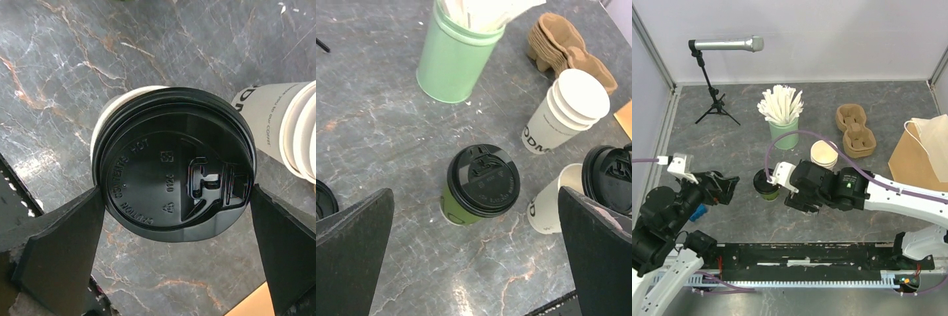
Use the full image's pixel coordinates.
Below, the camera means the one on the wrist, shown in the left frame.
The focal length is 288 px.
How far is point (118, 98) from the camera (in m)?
0.270
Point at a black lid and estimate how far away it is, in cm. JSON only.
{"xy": [176, 173], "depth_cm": 14.7}
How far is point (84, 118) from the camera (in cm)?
28.3
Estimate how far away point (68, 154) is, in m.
0.288
